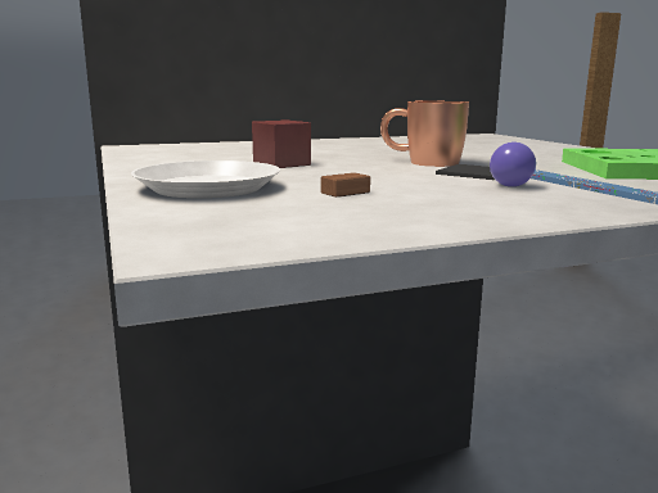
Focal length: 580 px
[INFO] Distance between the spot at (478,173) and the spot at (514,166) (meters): 0.085
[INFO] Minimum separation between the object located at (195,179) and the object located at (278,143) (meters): 0.076
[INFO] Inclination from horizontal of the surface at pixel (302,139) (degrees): 90
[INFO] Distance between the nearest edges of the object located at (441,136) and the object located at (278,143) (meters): 0.109
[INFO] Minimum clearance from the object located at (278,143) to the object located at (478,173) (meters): 0.170
